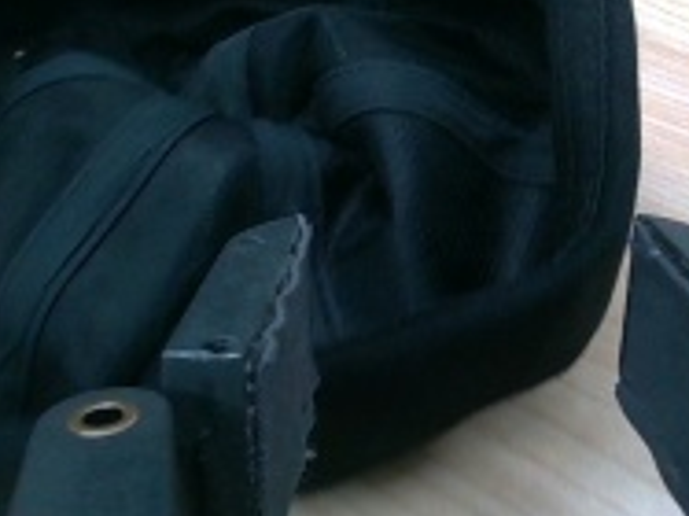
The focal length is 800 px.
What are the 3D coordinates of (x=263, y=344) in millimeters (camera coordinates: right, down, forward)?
(-7, 8, 76)

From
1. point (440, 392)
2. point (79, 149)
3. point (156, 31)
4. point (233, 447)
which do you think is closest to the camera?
point (233, 447)

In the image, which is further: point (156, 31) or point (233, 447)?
point (156, 31)

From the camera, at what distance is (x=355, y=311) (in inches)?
6.54

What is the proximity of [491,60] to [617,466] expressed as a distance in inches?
3.89

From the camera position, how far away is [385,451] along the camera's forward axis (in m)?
0.140

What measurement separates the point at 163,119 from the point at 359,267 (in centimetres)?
5.5

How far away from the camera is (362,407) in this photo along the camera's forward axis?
0.106m

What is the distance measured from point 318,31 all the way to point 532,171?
0.063 metres

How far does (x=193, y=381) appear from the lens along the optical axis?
0.240ft

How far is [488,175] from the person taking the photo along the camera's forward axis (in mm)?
169

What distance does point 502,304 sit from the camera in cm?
11.6

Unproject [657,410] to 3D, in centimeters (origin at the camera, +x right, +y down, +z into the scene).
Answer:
(3.6, 1.8, 9.0)

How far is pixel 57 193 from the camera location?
176 millimetres

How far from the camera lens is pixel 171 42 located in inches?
9.07

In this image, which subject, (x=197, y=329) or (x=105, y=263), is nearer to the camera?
(x=197, y=329)

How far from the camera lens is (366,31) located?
188 millimetres

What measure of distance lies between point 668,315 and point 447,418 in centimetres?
5.7

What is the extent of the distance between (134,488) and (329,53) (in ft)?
0.462

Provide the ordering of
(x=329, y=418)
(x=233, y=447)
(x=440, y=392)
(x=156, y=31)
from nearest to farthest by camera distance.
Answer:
(x=233, y=447), (x=329, y=418), (x=440, y=392), (x=156, y=31)

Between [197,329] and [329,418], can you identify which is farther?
[329,418]

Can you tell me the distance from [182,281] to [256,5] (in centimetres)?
9.7

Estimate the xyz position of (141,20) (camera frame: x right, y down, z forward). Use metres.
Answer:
(-0.059, -0.070, 0.237)
